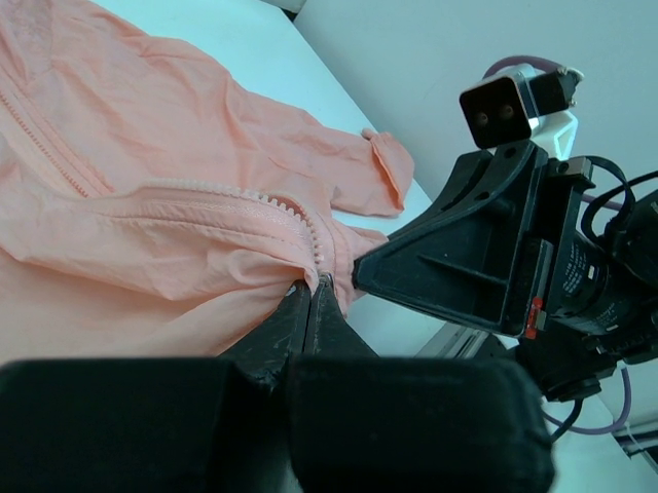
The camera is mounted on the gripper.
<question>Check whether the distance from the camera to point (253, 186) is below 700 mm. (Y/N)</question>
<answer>Y</answer>
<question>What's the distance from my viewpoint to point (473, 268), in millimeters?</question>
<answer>Around 202 mm.</answer>
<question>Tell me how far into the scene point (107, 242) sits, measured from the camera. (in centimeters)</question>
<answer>I'd say 16.2 cm.</answer>
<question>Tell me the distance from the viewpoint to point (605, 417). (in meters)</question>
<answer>Around 0.675 m.</answer>
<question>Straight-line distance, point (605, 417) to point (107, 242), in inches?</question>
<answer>Roughly 31.8 in in a straight line.</answer>
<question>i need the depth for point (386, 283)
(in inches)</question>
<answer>7.1 in.</answer>
